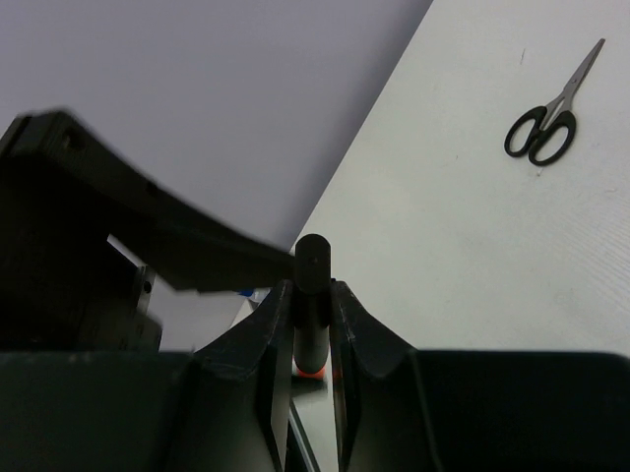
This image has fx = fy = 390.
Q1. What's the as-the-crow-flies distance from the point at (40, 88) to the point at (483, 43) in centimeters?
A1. 50.7 cm

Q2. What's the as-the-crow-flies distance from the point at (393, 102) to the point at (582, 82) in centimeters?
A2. 24.2 cm

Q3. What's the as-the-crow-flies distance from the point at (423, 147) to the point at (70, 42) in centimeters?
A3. 42.2 cm

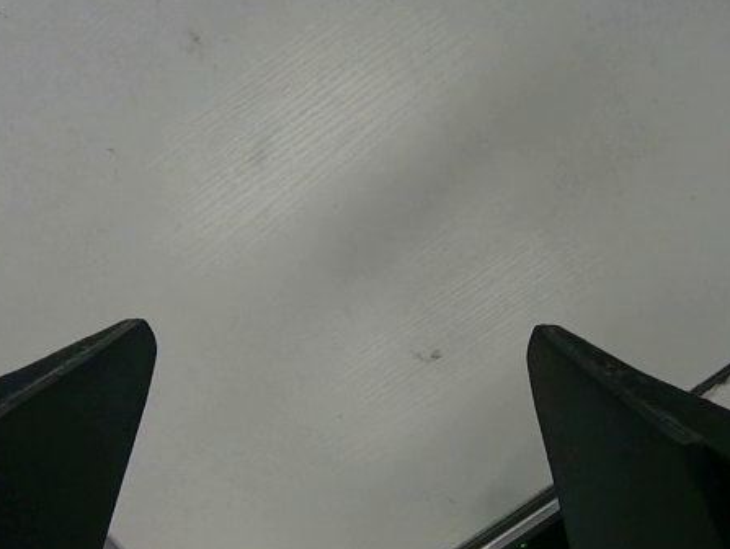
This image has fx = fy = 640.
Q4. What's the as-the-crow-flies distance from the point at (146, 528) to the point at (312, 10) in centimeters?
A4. 40.4 cm

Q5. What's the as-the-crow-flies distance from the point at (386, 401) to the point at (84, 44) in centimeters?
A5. 32.6 cm

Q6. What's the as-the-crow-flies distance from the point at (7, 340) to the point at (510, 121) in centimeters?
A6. 39.4 cm

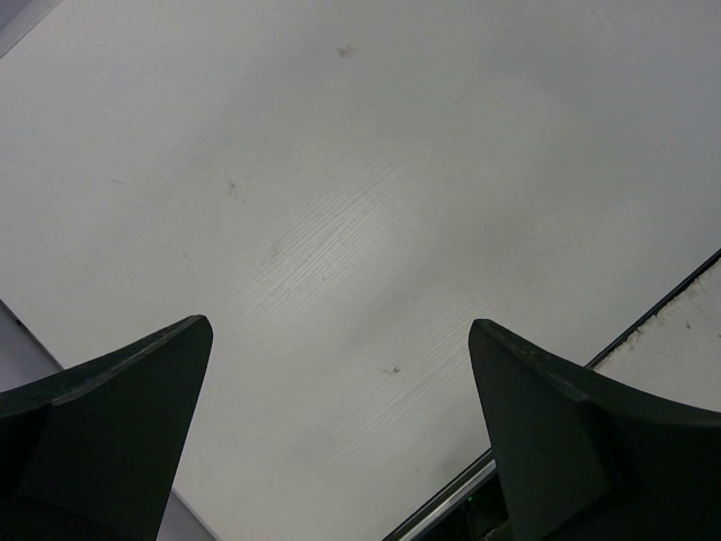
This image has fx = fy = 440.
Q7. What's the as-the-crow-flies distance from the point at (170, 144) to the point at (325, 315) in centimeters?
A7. 26.0 cm

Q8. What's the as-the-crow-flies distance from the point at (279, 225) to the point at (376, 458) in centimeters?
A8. 28.5 cm

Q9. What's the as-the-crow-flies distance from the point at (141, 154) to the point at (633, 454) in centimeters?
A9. 54.3 cm

